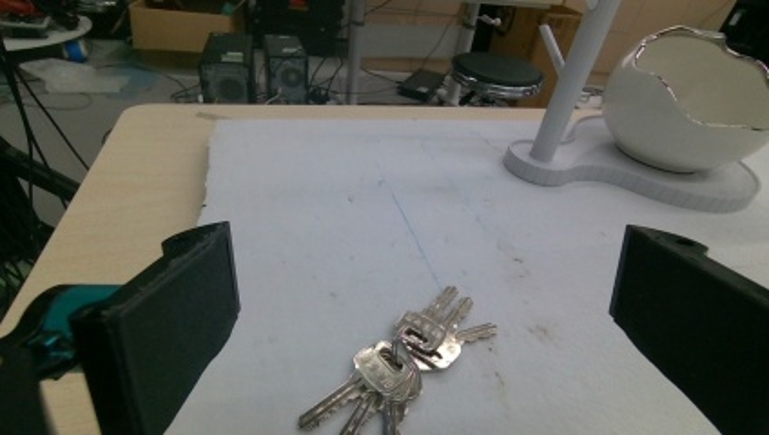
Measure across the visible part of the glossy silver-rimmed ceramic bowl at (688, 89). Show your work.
Real size ~ 13.2 cm
Edges: (686, 28), (686, 171)
Apparent size = 171 - 28 = 143 px
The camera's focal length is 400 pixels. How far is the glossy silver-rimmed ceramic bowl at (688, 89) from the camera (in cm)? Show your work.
Depth = focal length * real size / apparent size = 400 * 13.2 / 143 = 36.9 cm
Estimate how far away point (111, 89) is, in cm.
190.3
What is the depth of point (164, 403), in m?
0.063
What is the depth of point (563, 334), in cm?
21.2
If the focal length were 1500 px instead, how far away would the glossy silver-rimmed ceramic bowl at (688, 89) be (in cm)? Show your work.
Depth = focal length * real size / apparent size = 1500 * 13.2 / 143 = 138.5 cm
